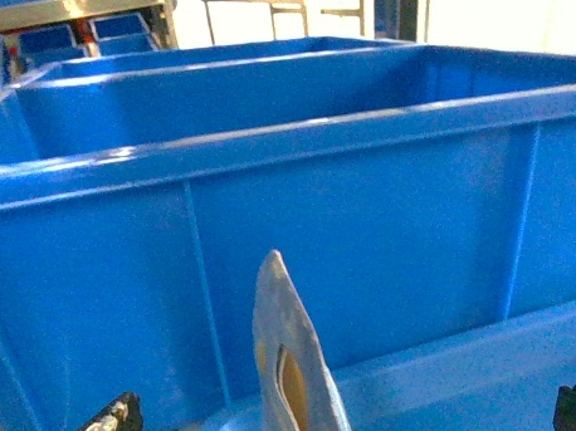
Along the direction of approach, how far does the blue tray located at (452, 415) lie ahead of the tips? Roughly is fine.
6 inches forward.

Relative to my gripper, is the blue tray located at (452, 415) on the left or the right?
Confirmed: right.

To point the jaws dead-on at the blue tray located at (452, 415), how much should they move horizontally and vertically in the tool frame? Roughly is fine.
You'd move 3 inches right and 6 inches down.

